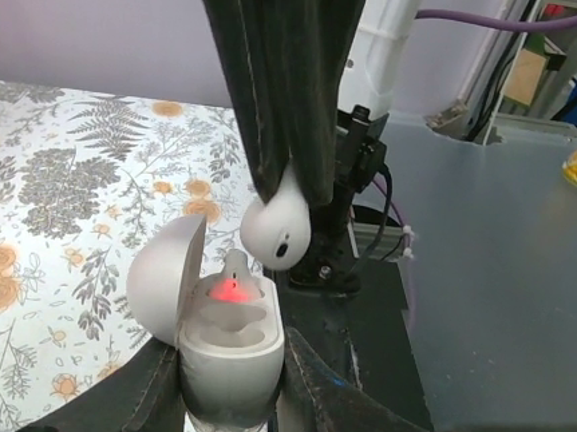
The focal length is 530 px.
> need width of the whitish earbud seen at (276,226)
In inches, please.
0.6 in
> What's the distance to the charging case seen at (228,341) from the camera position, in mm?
113 mm
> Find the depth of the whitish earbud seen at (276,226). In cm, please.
10.6 cm
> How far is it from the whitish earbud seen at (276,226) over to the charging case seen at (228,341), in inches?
1.1 in
